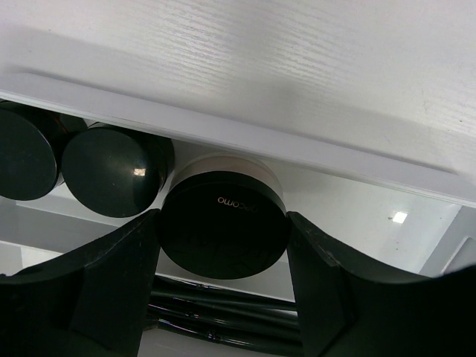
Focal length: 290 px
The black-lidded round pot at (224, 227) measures 0.06 m across.
